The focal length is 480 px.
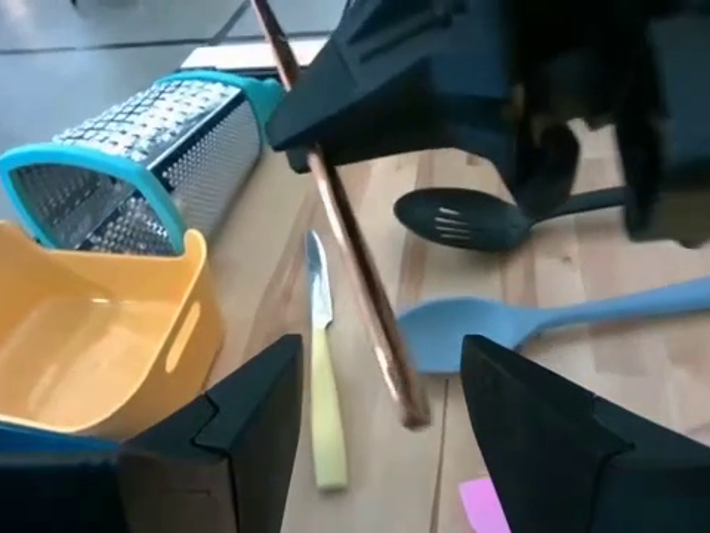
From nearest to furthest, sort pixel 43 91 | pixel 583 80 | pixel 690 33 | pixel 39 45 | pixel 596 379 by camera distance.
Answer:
pixel 690 33
pixel 583 80
pixel 596 379
pixel 43 91
pixel 39 45

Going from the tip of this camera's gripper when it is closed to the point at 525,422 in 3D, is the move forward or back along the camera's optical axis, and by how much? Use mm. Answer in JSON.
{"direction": "back", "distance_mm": 32}

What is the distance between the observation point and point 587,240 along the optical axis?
0.368 metres

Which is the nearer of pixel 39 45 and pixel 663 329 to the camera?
pixel 663 329

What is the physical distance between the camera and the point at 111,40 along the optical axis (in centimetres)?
290.8

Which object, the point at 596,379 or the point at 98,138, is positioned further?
the point at 98,138

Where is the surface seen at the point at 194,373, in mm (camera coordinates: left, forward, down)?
(103, 302, 69)

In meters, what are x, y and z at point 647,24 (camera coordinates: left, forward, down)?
(-0.073, 0.122, -0.060)

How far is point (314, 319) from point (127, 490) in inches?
12.33

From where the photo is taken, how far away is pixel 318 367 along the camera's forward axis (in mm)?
315

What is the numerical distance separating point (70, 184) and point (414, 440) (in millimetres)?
322

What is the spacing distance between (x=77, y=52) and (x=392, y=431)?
3503 millimetres

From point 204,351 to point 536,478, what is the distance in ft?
0.890

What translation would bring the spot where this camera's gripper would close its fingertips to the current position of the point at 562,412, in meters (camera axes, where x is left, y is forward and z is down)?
(-0.023, -0.040, 0.001)

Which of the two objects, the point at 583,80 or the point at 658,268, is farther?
the point at 658,268

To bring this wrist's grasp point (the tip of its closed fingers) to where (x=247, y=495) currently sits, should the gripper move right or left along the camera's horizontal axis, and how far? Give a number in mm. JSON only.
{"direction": "left", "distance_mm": 21}

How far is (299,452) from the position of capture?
287 mm

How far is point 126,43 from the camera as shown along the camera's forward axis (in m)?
2.901

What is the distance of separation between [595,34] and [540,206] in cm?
8.0

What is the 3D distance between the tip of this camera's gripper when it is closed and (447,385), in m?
0.209

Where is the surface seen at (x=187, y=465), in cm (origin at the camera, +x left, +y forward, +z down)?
(1.6, 4.5, 1.9)

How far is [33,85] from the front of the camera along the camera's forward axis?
2721mm

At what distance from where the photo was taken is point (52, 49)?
2.966 metres

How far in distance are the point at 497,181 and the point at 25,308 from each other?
41.3 centimetres

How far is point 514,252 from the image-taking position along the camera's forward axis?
0.369 metres

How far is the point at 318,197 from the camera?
1.446ft

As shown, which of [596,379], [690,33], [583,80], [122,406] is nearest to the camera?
[690,33]
